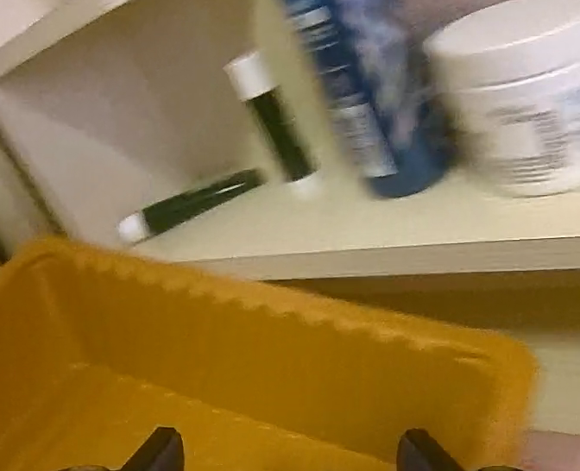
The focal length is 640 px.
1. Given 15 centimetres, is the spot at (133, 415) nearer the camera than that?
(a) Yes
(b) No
b
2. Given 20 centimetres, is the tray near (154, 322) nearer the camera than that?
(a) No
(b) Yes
a
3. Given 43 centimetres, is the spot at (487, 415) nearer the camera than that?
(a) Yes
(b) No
a
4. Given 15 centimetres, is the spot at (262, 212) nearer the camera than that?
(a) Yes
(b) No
b
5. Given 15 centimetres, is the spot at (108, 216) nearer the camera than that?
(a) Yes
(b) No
b
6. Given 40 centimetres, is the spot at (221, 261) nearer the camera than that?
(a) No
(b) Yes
b
